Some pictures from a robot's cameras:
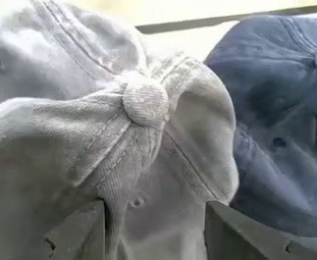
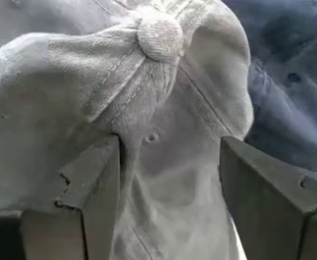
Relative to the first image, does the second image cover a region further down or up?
down
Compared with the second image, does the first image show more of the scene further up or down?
up
